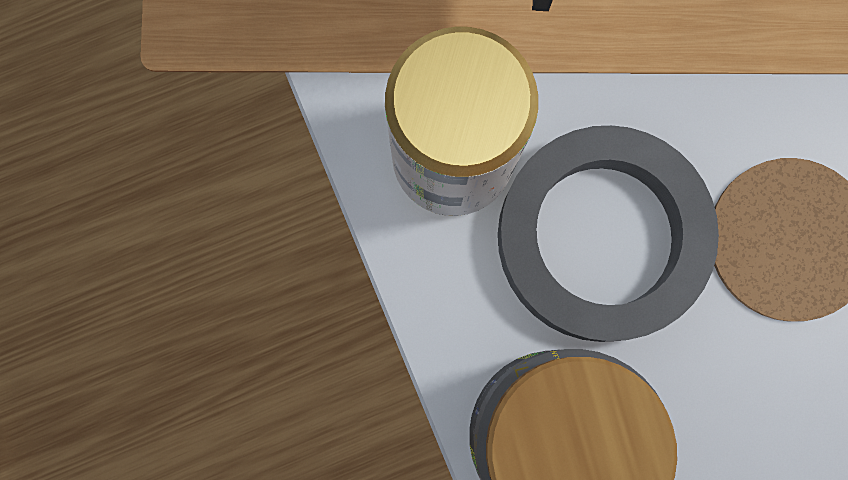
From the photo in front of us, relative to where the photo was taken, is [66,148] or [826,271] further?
[66,148]

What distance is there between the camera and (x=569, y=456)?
0.42 meters

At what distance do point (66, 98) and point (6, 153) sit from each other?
11.5cm

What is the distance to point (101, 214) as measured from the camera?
139.1 cm

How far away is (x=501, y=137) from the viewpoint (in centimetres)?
41.4

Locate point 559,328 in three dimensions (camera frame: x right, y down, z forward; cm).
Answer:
(7.0, 4.6, 50.8)

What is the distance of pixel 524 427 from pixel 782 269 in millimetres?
192

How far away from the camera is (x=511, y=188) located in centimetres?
51.0

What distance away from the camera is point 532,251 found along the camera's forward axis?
1.661ft

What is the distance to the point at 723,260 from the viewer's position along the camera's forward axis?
20.72 inches

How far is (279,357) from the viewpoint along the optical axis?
136.8 cm

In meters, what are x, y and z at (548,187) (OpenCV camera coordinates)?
(0.065, -0.027, 0.511)

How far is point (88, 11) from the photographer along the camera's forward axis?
1428 millimetres

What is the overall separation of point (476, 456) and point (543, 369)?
0.06 meters

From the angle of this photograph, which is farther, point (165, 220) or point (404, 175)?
point (165, 220)

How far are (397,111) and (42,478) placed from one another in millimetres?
1130

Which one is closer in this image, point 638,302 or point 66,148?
point 638,302
